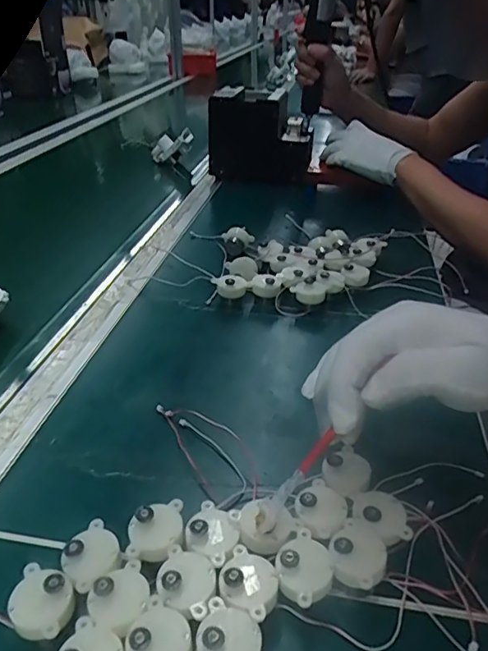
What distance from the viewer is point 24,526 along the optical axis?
35.1 centimetres

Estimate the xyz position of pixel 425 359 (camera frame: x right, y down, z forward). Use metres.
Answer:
(0.094, 0.017, 0.277)

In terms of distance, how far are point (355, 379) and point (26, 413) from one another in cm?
28.8

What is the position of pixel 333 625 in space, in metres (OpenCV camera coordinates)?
(0.049, 0.165, 0.296)

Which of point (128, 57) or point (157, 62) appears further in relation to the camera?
point (157, 62)

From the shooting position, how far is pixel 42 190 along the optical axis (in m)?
1.584

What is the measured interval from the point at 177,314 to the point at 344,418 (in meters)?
0.326

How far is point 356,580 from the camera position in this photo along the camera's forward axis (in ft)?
0.973

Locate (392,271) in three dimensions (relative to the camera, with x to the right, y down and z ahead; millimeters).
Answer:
(182, -67, 656)

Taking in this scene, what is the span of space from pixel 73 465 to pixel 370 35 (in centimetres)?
230.4

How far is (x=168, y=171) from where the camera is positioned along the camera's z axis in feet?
3.445

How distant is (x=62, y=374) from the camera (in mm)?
481

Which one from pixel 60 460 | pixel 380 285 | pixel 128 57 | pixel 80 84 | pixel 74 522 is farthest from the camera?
pixel 128 57

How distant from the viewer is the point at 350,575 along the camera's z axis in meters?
0.298

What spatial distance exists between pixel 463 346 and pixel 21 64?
64.41 inches

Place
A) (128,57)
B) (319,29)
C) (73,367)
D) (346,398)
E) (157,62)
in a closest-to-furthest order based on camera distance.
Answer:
(346,398) < (73,367) < (319,29) < (128,57) < (157,62)

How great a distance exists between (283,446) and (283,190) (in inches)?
24.17

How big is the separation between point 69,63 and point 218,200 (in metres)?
1.124

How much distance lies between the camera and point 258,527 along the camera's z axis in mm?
314

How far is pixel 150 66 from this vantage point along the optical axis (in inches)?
90.20

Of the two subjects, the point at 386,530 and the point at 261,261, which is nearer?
the point at 386,530

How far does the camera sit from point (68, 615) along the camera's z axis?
27.8cm

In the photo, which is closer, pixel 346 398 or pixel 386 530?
pixel 346 398
